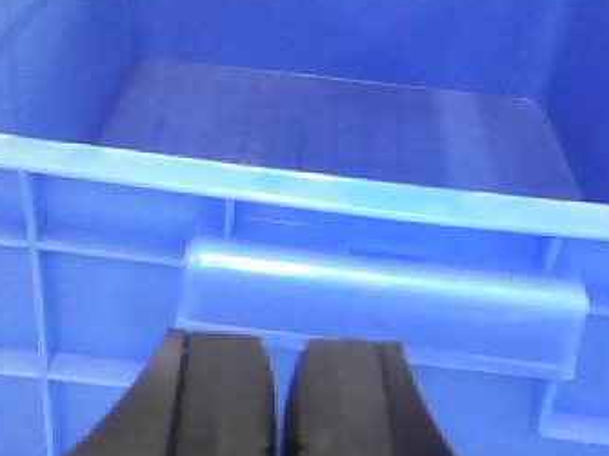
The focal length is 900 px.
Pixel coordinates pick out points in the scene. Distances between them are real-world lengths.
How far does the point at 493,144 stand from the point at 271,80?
16.6 centimetres

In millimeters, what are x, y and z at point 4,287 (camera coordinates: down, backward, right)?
(18, -261, -88)

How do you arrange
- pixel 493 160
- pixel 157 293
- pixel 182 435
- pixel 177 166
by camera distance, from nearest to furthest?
pixel 182 435
pixel 177 166
pixel 157 293
pixel 493 160

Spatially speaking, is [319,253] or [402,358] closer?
[402,358]

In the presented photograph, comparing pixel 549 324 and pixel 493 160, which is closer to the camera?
pixel 549 324

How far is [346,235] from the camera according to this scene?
9.39 inches

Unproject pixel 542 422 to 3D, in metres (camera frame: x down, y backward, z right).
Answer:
(0.058, -0.273, 0.070)

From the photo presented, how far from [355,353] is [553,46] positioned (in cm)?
55.1

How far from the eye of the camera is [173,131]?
57.8 centimetres

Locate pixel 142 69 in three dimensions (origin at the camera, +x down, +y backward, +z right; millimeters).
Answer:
(-115, -641, -117)

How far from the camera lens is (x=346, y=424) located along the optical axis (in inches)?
3.93

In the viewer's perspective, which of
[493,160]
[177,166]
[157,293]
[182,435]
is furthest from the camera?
[493,160]

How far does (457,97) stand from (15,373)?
448 mm

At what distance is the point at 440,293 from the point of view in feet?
0.780

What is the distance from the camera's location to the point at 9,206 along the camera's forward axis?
0.241 meters

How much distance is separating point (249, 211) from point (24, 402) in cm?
11.1

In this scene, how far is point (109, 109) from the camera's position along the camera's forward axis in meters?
0.579

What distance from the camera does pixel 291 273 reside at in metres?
0.237

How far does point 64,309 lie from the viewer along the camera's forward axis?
0.869ft

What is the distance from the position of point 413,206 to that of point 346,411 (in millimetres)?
133

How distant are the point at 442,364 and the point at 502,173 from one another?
33.7cm

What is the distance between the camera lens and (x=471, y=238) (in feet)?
0.782

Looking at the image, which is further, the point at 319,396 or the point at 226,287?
the point at 226,287
